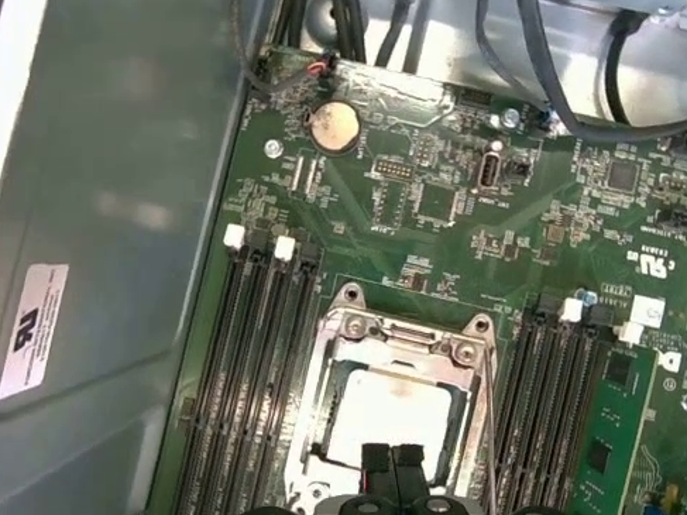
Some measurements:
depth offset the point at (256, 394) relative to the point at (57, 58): 12cm.
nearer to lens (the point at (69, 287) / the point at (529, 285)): The point at (69, 287).
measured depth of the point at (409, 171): 23cm.
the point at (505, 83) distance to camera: 25cm.
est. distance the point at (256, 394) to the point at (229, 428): 2cm.
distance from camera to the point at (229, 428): 23cm.
